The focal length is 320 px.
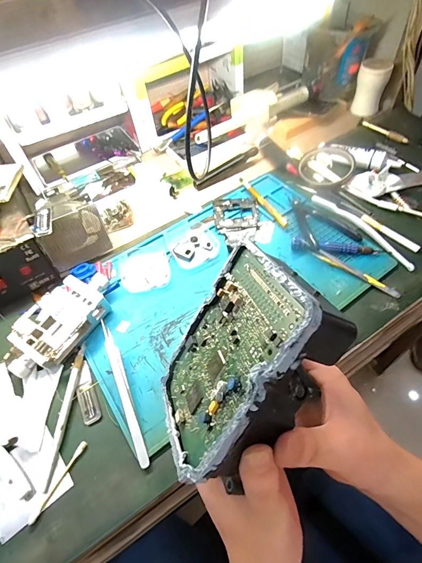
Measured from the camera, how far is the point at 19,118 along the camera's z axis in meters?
0.485

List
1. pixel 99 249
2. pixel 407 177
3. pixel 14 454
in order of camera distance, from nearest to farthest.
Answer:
1. pixel 14 454
2. pixel 99 249
3. pixel 407 177

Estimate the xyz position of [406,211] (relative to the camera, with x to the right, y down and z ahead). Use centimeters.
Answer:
(27.5, -9.8, 45.5)

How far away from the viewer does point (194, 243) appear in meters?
0.449

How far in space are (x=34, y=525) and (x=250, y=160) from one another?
1.832 feet

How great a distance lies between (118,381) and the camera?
0.336 meters

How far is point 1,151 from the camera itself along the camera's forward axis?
478 millimetres

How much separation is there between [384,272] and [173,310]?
26.5 centimetres

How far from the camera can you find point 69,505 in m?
0.291

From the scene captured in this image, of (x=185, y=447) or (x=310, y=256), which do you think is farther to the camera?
(x=310, y=256)

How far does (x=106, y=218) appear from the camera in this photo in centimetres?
49.6

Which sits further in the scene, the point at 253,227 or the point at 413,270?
the point at 253,227

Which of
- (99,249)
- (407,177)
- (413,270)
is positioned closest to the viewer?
(413,270)

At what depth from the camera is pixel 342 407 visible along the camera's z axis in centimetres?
22.3

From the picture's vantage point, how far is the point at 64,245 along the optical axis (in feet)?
1.375

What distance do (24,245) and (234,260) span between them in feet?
0.896

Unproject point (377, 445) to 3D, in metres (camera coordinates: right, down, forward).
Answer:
(0.115, 0.112, 0.222)

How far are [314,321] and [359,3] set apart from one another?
73.6 centimetres

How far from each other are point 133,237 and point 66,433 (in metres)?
0.273

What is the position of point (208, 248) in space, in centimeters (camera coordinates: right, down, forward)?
(-0.3, -4.6, 44.7)

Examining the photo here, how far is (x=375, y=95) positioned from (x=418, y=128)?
113 mm

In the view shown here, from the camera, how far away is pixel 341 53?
0.572 metres

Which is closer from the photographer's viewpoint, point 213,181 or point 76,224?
point 76,224
